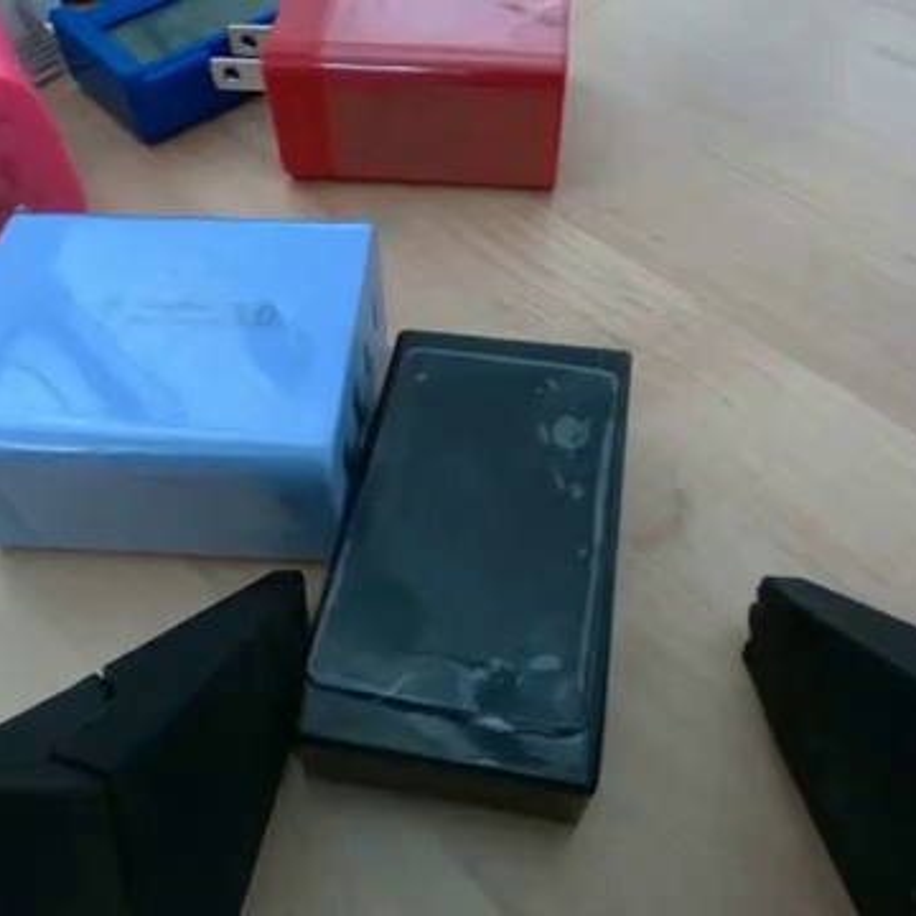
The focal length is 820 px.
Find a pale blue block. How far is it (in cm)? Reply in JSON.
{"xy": [141, 408], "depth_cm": 9.1}
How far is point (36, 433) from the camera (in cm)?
8.9
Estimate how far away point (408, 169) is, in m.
0.147
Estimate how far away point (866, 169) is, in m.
0.156
